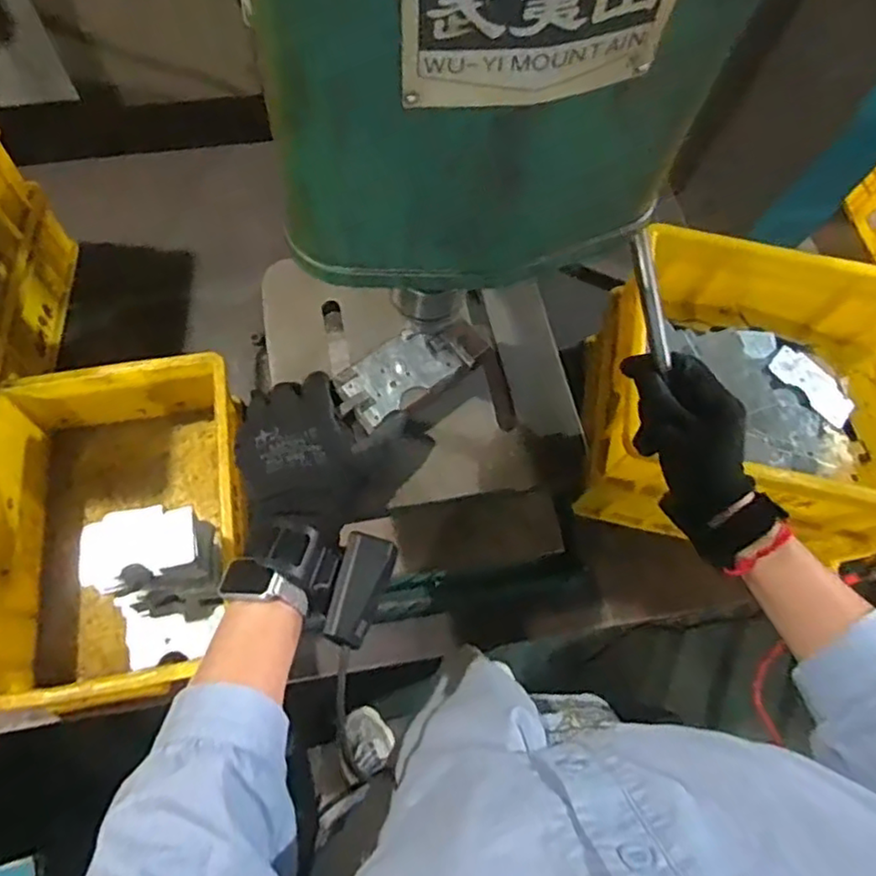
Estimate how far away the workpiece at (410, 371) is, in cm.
52.5
